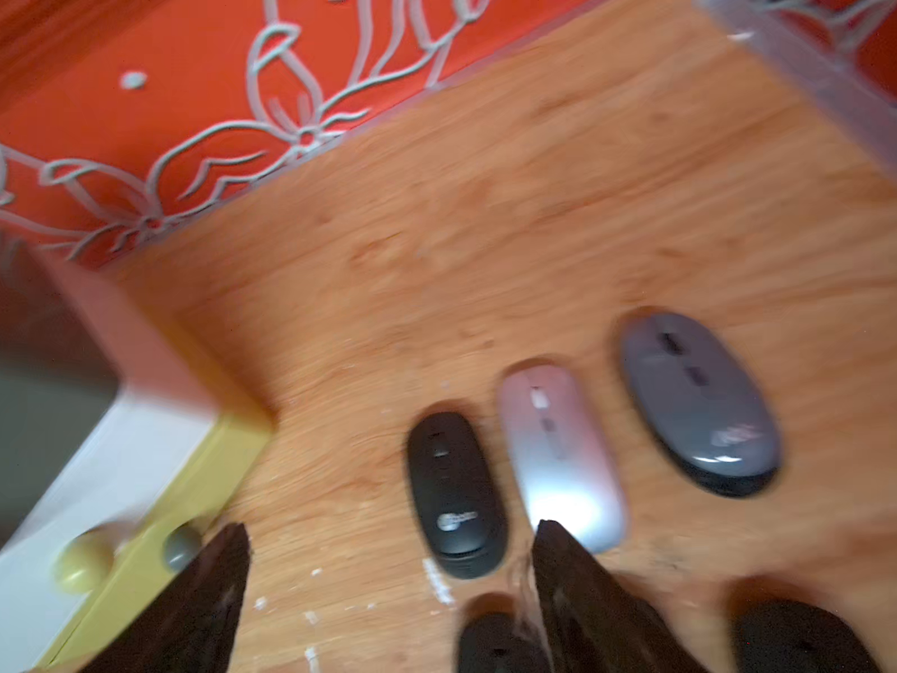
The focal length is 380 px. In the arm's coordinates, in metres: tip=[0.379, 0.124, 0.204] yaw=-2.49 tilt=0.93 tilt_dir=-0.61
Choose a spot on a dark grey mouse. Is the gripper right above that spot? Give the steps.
Dark grey mouse: at (701, 405)
Where the gripper would land: (494, 523)
Offset right in the picture ≈ 0.124 m
Offset up in the picture ≈ 0.060 m
Picture right, in the arm's axes = (cos(yaw), sin(yaw)) = (cos(-2.49), sin(-2.49)) = (-0.795, -0.606)
Picture up, in the arm's axes = (-sin(yaw), cos(yaw)) = (0.606, -0.795)
Move = offset right × picture right + offset up × picture up = 0.124 × (-0.795, -0.606) + 0.060 × (0.606, -0.795) = (-0.062, -0.123) m
Goal = tip + move = (0.379, 0.124) + (-0.062, -0.123) = (0.317, 0.001) m
Distance to move = √((-0.062)² + (-0.123)²) = 0.138 m
Lined up (within 0.02 m)? 0.138 ≥ 0.02, so no
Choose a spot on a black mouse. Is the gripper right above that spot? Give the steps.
Black mouse: at (454, 492)
Where the gripper would land: (494, 523)
Offset right in the picture ≈ -0.024 m
Offset up in the picture ≈ 0.017 m
Picture right, in the arm's axes = (cos(yaw), sin(yaw)) = (cos(-2.49), sin(-2.49)) = (-0.795, -0.606)
Picture up, in the arm's axes = (-sin(yaw), cos(yaw)) = (0.606, -0.795)
Move = offset right × picture right + offset up × picture up = -0.024 × (-0.795, -0.606) + 0.017 × (0.606, -0.795) = (0.029, 0.001) m
Goal = tip + move = (0.379, 0.124) + (0.029, 0.001) = (0.408, 0.125) m
Distance to move = √(0.029² + 0.001²) = 0.029 m
Lined up (within 0.02 m)? 0.029 ≥ 0.02, so no
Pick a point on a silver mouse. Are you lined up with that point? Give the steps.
Silver mouse: at (563, 464)
Where the gripper would land: (494, 523)
Offset right in the picture ≈ 0.044 m
Offset up in the picture ≈ 0.032 m
Picture right, in the arm's axes = (cos(yaw), sin(yaw)) = (cos(-2.49), sin(-2.49)) = (-0.795, -0.606)
Picture up, in the arm's axes = (-sin(yaw), cos(yaw)) = (0.606, -0.795)
Move = offset right × picture right + offset up × picture up = 0.044 × (-0.795, -0.606) + 0.032 × (0.606, -0.795) = (-0.016, -0.052) m
Goal = tip + move = (0.379, 0.124) + (-0.016, -0.052) = (0.363, 0.072) m
Distance to move = √((-0.016)² + (-0.052)²) = 0.054 m
Lined up (within 0.02 m)? 0.054 ≥ 0.02, so no
